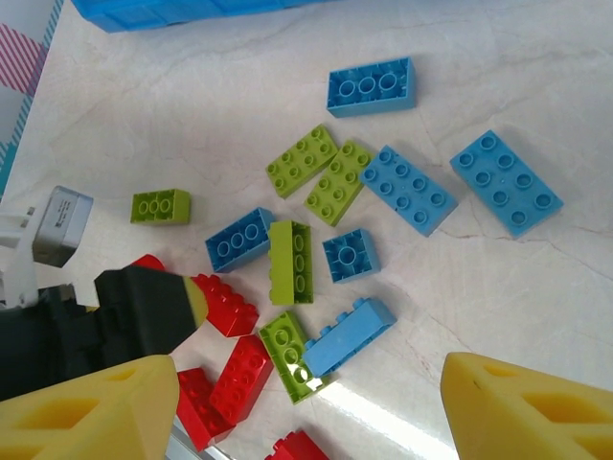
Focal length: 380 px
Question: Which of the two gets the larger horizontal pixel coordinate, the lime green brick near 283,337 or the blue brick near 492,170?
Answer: the blue brick

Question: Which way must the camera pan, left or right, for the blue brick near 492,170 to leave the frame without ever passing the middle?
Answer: left

